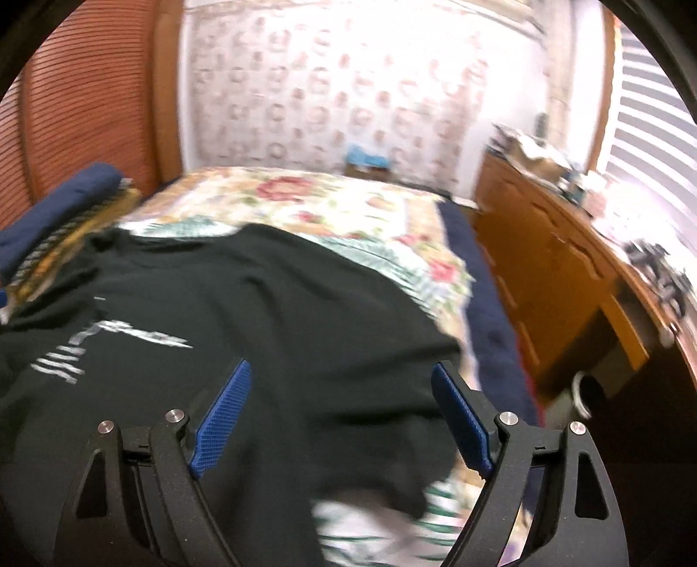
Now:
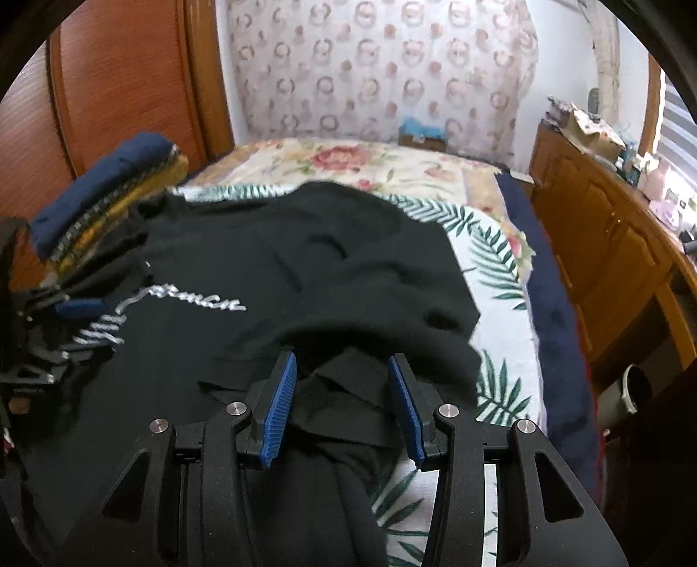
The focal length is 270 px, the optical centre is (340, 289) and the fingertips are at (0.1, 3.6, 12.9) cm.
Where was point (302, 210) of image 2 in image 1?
[241, 254]
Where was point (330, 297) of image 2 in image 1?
[267, 337]
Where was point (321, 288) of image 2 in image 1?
[259, 328]
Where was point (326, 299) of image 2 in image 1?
[263, 339]
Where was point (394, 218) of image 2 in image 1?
[325, 262]
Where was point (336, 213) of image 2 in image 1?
[272, 258]
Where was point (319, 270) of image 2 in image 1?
[257, 312]
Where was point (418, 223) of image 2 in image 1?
[348, 264]
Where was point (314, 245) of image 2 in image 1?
[252, 288]
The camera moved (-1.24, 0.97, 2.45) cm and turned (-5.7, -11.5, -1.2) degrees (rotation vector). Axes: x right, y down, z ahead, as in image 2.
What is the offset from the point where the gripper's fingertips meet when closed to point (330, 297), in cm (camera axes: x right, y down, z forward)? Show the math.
In image 1: (267, 337)
Lens distortion: too large to triangulate
Depth by eye ~ 15.6 cm
Right of the camera = (x - centre x) * depth / focal length = (330 - 340) * 15.6 / 270 = -0.6 cm
Down from the camera = (y - centre y) * depth / focal length = (297 - 289) * 15.6 / 270 = 0.5 cm
From the fingertips = (right, down, depth) - fingertips = (-0.6, 0.5, 15.6) - (0.1, 3.6, 12.9) = (-0.7, -3.1, 2.7) cm
Would closing now pinch that exact spot? no
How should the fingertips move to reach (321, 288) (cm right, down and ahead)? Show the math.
In image 1: (259, 328)
Lens distortion: too large to triangulate
Depth by eye ~ 17.8 cm
Right of the camera = (x - centre x) * depth / focal length = (321 - 340) * 17.8 / 270 = -1.3 cm
Down from the camera = (y - centre y) * depth / focal length = (288 - 289) * 17.8 / 270 = -0.1 cm
From the fingertips = (right, down, depth) - fingertips = (-1.3, -0.1, 17.8) - (0.1, 3.6, 12.9) = (-1.4, -3.7, 4.9) cm
Would closing now pinch that exact spot? no
